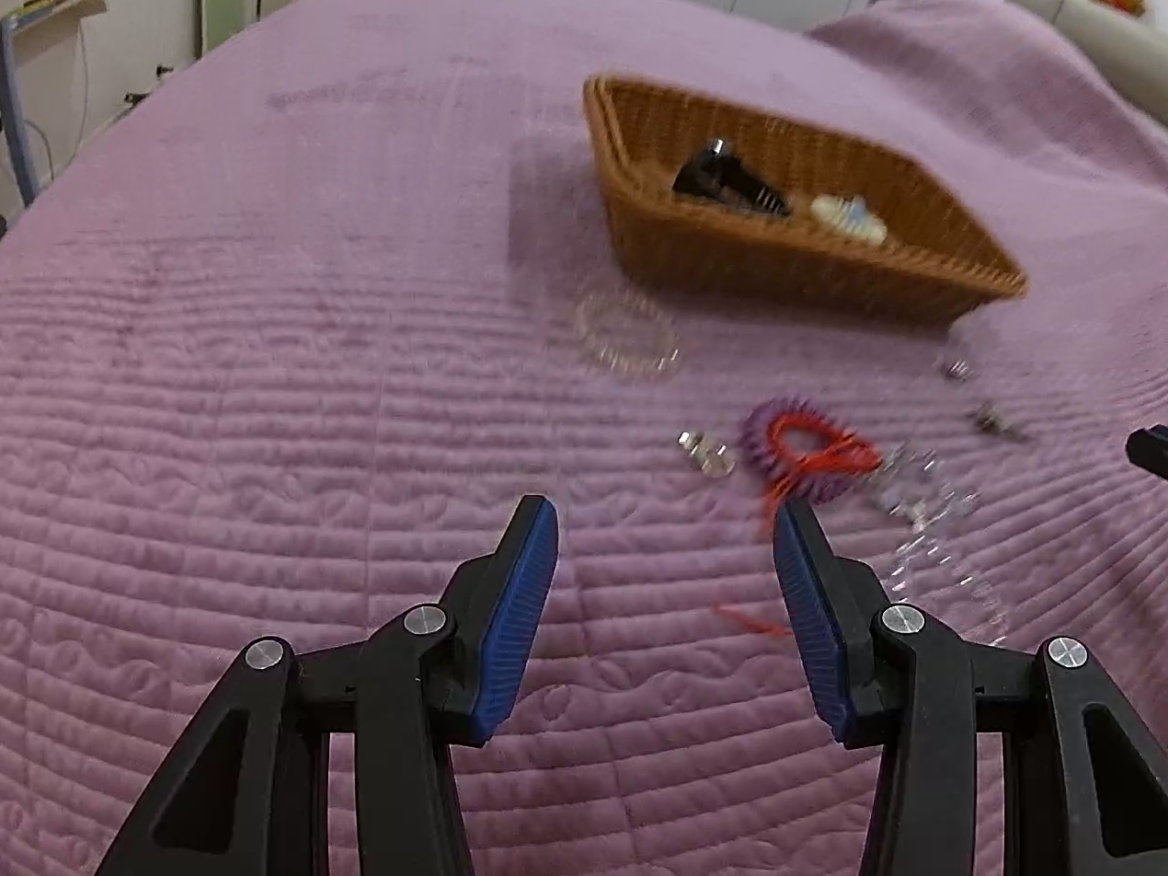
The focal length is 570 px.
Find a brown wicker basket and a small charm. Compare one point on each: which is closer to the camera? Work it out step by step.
Brown wicker basket: pixel (939, 267), depth ≈ 28.5 cm
Small charm: pixel (709, 454), depth ≈ 22.2 cm
Depths: 22.2 < 28.5
Closer to the camera: small charm
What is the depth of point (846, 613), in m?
0.078
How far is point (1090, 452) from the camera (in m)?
0.316
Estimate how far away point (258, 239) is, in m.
0.228
